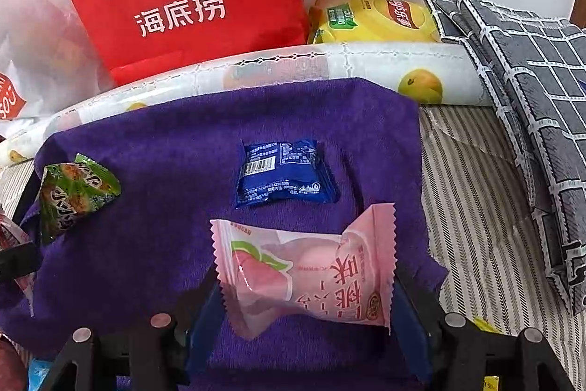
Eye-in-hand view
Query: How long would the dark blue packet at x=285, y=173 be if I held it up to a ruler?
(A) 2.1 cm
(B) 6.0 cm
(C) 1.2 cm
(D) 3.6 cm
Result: B
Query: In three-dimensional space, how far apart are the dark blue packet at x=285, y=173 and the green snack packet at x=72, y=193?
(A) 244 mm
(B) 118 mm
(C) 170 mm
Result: C
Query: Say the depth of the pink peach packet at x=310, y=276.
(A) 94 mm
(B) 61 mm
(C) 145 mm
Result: A
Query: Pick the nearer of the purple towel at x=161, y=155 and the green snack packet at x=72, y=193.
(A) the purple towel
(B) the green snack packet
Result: B
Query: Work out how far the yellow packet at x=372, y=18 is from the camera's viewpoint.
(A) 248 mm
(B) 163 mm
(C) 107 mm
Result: A
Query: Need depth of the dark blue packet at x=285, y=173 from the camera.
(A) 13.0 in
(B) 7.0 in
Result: B
